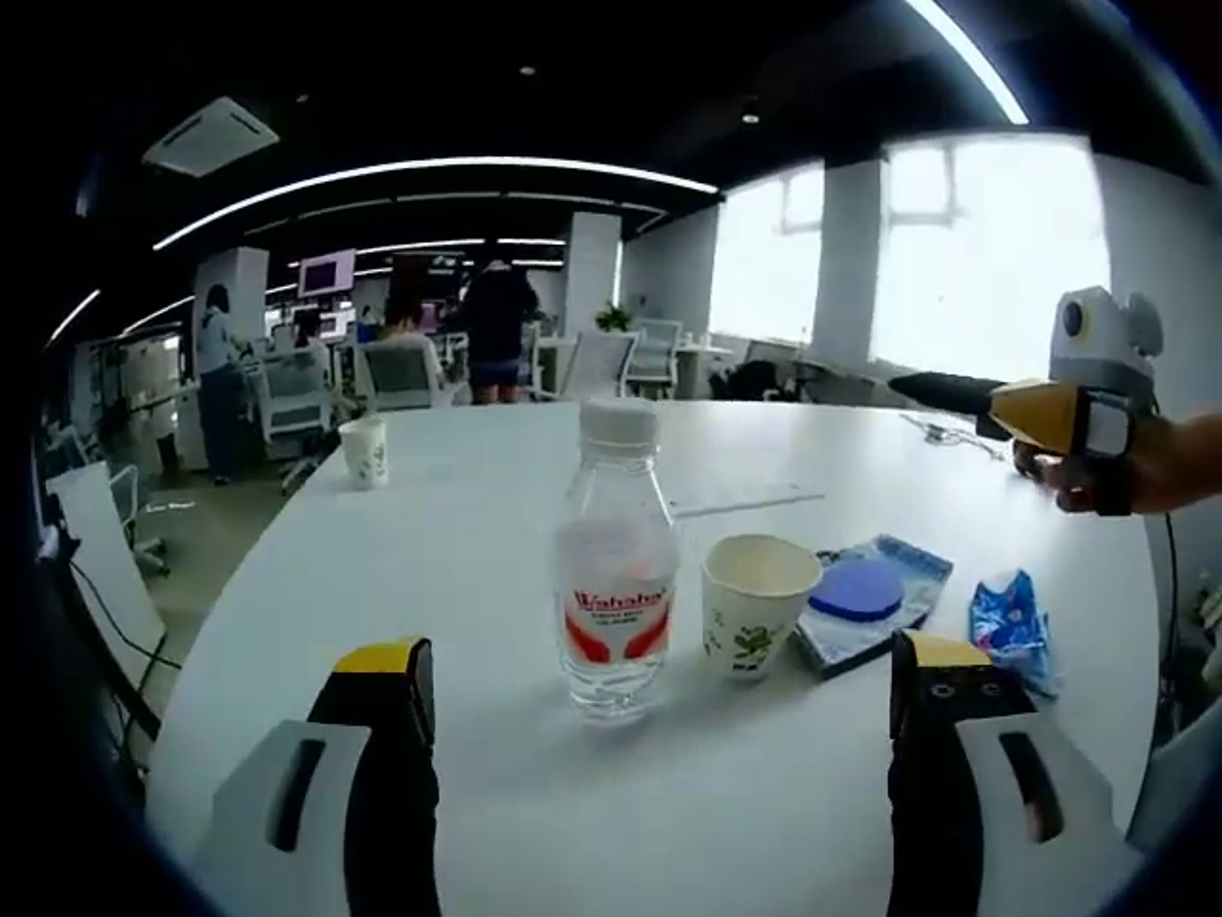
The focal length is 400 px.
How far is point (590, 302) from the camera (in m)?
5.26
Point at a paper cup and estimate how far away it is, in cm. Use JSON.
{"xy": [363, 438], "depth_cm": 42.2}
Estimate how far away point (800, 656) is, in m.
0.26
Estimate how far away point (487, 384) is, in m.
2.36
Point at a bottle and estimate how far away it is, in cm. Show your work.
Location: (617, 549)
Opposite edges: (556, 559), (678, 559)
Apparent size = 678 - 556 = 122 px
Physical size ≈ 5.1 cm
Distance from the camera = focal length · physical size / apparent size = 400 · 5.1 / 122 = 16.7 cm
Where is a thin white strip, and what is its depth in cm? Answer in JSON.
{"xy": [455, 161], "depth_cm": 272.3}
